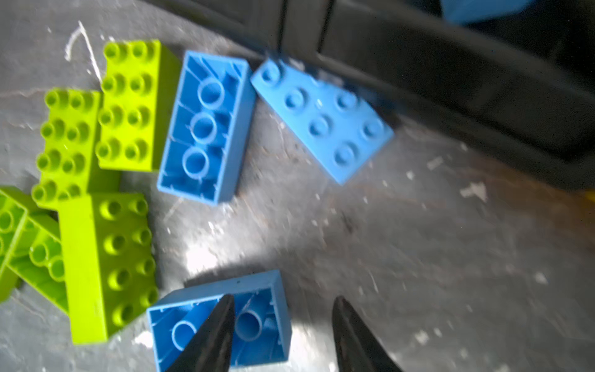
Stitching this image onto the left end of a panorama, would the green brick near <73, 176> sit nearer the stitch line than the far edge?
no
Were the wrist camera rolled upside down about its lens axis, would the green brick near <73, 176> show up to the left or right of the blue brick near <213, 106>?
right
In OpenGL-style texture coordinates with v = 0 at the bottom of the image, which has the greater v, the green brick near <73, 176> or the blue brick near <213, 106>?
the blue brick
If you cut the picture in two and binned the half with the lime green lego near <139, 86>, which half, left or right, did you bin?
left
